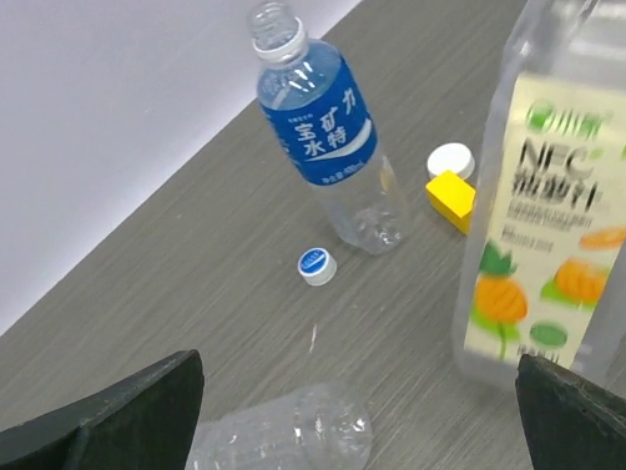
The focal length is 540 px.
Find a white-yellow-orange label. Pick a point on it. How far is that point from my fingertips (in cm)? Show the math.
Where the fingertips would meet: at (356, 366), depth ≈ 14.9 cm
White-yellow-orange label: at (586, 136), depth ≈ 18.7 cm
Ahead = object depth - fingertip depth = 18.7 - 14.9 = 3.8 cm
Right of the fingertips ≈ 8.0 cm
Down from the fingertips ≈ -7.6 cm
Straight-line distance = √(ahead² + right² + down²) = √(3.8² + 8.0² + (-7.6)²) = 11.7 cm
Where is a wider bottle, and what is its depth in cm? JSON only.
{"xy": [604, 109], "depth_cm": 18.1}
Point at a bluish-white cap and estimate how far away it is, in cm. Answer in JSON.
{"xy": [314, 262], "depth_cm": 45.7}
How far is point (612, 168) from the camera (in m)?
0.190
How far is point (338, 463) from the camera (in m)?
0.312
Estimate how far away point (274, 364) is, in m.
0.436
